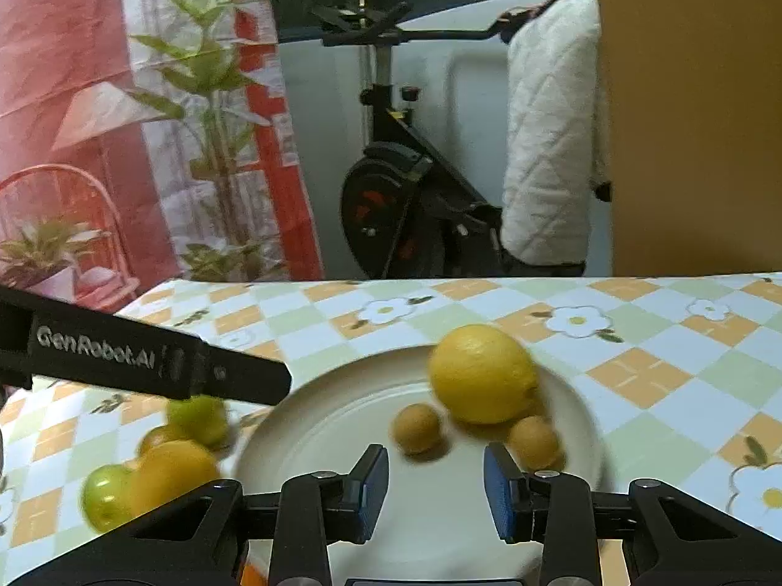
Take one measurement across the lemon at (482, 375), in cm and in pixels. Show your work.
Real size: about 5.2 cm
Endpoints: (449, 409), (516, 342)
Size in pixels = sqrt((516 - 449)^2 + (409 - 342)^2) = 95 px
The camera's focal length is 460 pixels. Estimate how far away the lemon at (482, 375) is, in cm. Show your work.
Distance from the camera = focal length * real size / size in pixels = 460 * 5.2 / 95 = 25.2 cm
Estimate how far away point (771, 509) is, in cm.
17.6
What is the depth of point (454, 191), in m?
1.136
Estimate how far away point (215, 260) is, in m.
1.033
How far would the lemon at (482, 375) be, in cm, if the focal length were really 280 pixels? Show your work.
Distance from the camera = focal length * real size / size in pixels = 280 * 5.2 / 95 = 15.3 cm
